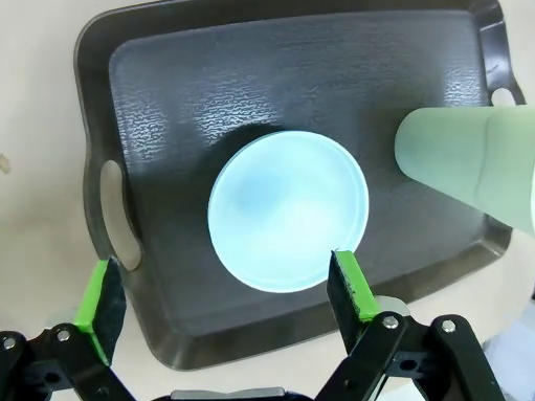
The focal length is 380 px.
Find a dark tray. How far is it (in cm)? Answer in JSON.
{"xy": [188, 78], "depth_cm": 27.4}
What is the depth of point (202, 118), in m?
0.280
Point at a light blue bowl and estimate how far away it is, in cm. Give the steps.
Location: (288, 203)
Endpoints: (227, 269), (346, 151)
Size in pixels = √((346 - 227)² + (269 - 151)²) = 168 px
Actual size ≈ 11.1 cm
Depth = focal length × actual size / size in pixels = 380 × 11.1 / 168 = 25.1 cm
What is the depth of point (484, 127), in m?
0.214
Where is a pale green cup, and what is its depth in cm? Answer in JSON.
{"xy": [518, 163], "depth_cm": 17.6}
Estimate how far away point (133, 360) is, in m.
0.302
